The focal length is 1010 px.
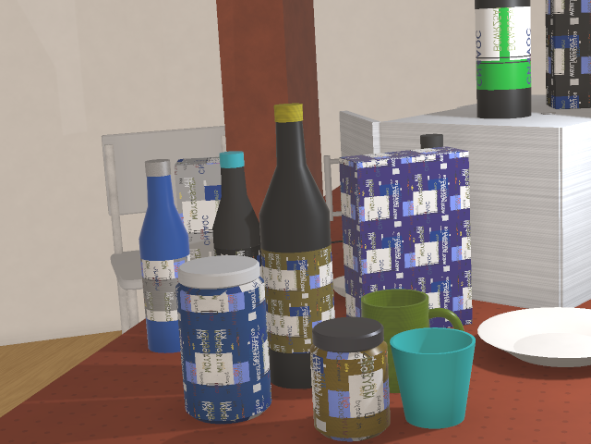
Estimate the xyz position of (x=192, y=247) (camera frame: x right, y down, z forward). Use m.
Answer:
(-0.143, 0.035, 1.412)

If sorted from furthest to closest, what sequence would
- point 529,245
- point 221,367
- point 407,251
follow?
point 529,245 > point 407,251 > point 221,367

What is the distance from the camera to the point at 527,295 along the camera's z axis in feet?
4.354

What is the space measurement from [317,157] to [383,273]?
156.5 centimetres

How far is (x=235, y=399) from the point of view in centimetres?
99.6

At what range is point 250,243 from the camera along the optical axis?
4.125ft

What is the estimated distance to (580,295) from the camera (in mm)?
1333

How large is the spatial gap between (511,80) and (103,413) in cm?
71.0

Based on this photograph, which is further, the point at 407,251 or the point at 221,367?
the point at 407,251

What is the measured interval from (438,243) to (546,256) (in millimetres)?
158

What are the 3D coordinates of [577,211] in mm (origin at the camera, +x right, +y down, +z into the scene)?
(366, -14, 1305)

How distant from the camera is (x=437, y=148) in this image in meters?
1.274

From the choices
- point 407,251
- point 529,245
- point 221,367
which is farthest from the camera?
point 529,245

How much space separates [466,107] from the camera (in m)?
1.584

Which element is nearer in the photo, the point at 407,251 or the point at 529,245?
the point at 407,251

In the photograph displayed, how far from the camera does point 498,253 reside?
134.6cm

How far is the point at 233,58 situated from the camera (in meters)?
2.536

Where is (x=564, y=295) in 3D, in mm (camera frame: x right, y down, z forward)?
(347, 95, 1299)

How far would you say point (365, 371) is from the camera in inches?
36.57

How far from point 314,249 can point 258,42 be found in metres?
1.523

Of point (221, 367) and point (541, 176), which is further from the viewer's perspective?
point (541, 176)

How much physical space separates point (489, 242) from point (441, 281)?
0.134 meters

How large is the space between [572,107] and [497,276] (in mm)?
302
